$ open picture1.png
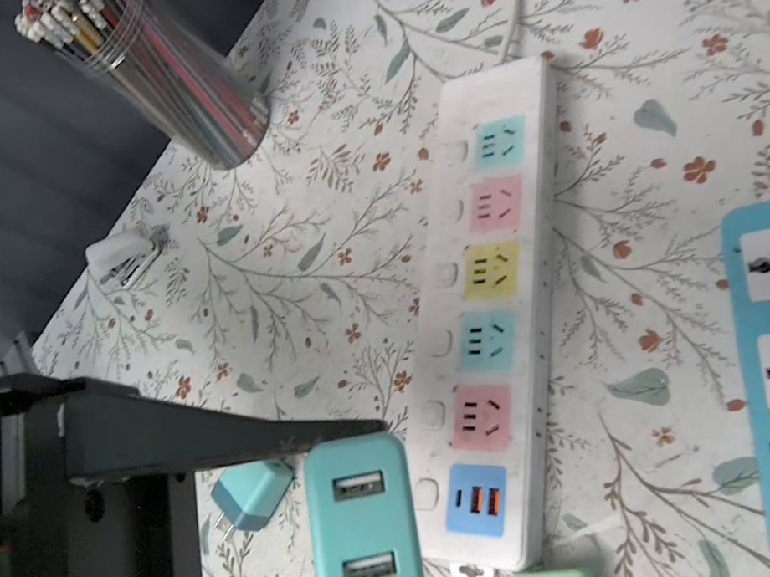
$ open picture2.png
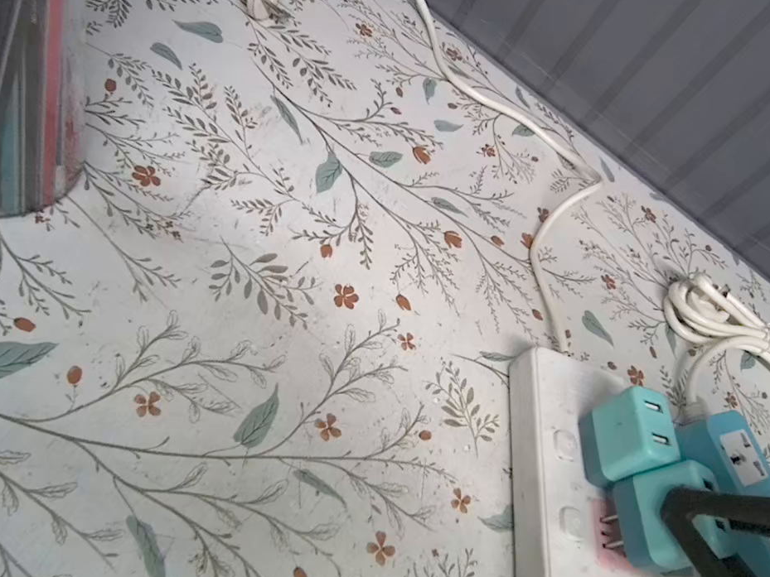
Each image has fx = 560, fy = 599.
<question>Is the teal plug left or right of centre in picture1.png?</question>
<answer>left</answer>
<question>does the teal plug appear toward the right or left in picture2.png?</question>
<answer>right</answer>
